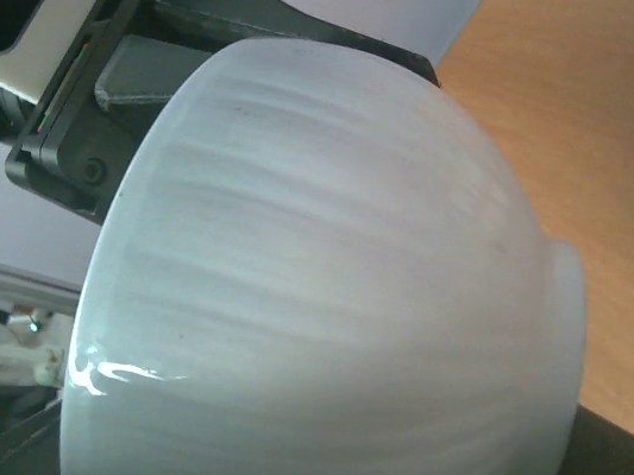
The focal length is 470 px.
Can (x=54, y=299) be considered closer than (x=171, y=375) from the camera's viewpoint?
No

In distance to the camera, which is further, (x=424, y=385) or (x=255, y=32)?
(x=255, y=32)

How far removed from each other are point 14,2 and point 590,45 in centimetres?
42.4

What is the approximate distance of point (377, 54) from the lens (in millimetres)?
110

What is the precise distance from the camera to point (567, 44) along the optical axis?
41.1cm

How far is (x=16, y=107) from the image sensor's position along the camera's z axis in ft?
0.574

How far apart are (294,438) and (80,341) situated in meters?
0.030

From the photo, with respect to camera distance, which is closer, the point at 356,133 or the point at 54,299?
the point at 356,133

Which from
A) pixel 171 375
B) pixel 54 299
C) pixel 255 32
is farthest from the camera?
pixel 54 299

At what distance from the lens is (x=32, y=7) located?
0.119 metres

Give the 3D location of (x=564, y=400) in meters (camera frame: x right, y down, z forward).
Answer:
(0.038, 0.025, 0.071)

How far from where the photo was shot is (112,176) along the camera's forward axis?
0.429 ft

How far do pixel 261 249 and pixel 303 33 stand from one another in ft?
0.239

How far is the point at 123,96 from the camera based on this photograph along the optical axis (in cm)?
11.6

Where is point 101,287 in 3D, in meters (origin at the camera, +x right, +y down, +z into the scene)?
(-0.027, 0.006, 0.058)

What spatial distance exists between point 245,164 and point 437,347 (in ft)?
0.117

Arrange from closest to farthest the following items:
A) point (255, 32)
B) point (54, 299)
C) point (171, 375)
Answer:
1. point (171, 375)
2. point (255, 32)
3. point (54, 299)

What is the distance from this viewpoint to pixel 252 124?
6.5cm

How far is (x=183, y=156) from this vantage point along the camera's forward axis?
0.062 meters

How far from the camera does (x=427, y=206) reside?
69 millimetres

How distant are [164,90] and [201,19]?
2.4cm

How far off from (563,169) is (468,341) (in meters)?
0.361

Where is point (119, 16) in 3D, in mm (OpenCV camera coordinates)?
(-53, -59, 124)
